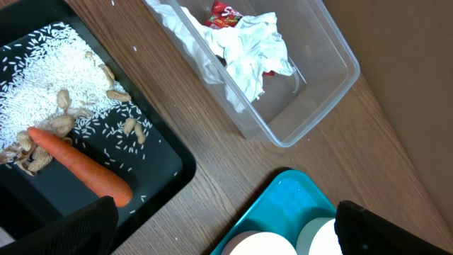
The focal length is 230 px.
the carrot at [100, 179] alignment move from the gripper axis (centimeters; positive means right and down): -15, 10
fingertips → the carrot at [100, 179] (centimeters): 22
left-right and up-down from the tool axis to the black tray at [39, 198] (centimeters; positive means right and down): -22, 12
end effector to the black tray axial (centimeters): 13
